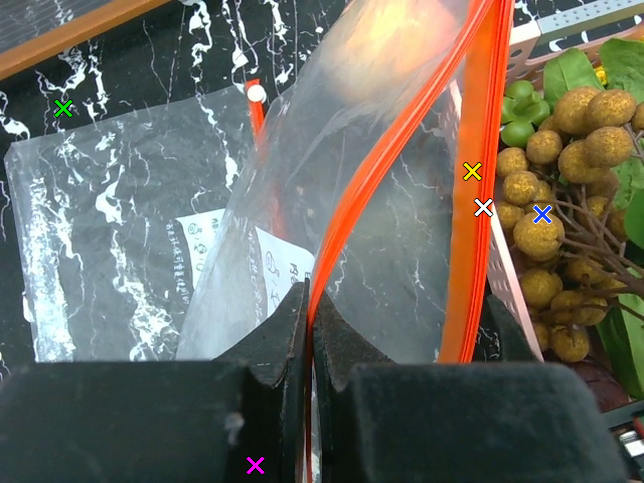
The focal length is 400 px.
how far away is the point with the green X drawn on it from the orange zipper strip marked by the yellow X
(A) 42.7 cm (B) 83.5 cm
(A) 42.7 cm
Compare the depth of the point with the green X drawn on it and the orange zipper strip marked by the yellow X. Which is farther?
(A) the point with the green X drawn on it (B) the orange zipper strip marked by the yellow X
(A) the point with the green X drawn on it
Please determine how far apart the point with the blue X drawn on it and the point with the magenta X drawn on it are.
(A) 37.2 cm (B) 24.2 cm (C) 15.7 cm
(B) 24.2 cm
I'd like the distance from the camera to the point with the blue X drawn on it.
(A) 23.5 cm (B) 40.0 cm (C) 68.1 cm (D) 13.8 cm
(A) 23.5 cm
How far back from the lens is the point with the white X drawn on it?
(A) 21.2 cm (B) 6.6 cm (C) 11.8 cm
(C) 11.8 cm
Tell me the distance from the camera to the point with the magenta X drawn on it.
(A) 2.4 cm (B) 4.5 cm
(B) 4.5 cm
